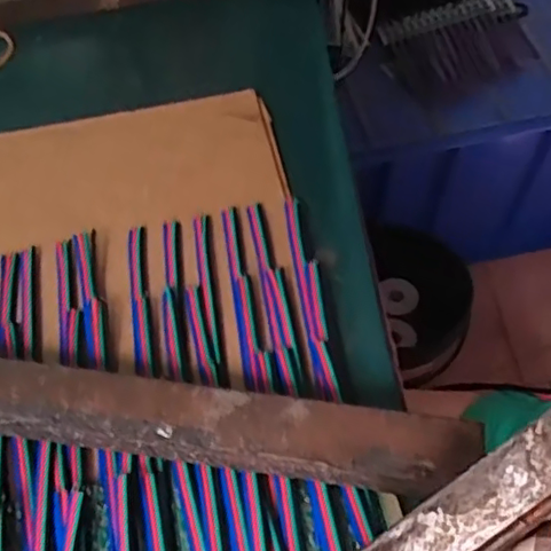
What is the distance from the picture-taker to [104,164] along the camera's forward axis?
28.0 centimetres

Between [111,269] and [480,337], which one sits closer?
[111,269]

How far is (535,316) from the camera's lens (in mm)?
1217

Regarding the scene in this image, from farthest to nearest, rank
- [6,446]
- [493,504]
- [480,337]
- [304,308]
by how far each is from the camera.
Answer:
[480,337] > [304,308] > [6,446] > [493,504]

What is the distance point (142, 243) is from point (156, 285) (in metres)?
0.020

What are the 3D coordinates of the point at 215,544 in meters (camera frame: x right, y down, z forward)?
(-0.017, 0.078, 0.196)

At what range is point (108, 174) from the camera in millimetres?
277

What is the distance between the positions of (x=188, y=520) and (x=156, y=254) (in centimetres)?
10.0

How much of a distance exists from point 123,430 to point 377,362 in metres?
0.088

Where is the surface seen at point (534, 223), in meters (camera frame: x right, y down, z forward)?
(0.418, -0.083, 1.122)

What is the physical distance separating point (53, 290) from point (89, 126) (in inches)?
3.26

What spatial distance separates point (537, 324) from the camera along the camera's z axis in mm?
1220

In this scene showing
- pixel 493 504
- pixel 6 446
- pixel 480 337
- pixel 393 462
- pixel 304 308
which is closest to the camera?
pixel 493 504

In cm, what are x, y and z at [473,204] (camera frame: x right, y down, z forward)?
(28.8, -10.3, 100.8)

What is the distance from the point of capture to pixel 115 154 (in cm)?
28.3

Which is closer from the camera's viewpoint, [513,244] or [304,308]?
[304,308]

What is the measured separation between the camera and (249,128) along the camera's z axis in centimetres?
29.0

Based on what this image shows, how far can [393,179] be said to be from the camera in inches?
36.61

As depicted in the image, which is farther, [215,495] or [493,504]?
[215,495]

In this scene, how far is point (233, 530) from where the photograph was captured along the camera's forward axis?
7.77 inches

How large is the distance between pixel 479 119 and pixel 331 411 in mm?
802

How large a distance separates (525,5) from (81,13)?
885mm

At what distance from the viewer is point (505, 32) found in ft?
3.266
